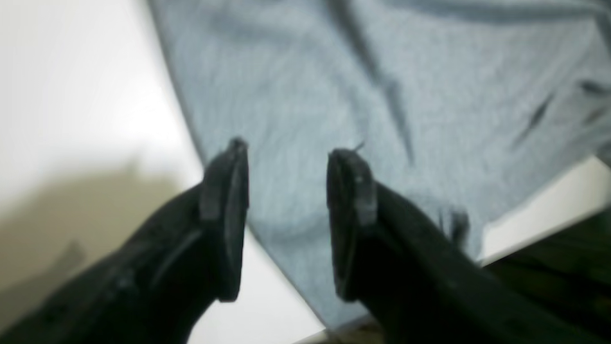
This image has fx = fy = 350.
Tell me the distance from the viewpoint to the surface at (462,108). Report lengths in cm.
Approx. 32.3 centimetres

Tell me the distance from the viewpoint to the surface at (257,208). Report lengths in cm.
Approx. 21.3 centimetres

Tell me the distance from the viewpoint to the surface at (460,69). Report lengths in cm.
Approx. 32.0 centimetres

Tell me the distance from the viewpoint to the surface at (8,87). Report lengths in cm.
Approx. 14.7 centimetres

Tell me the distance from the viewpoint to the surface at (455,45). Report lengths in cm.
Approx. 31.4 centimetres

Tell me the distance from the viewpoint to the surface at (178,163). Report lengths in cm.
Approx. 18.5 centimetres

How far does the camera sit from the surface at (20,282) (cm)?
Approx. 14.9 centimetres

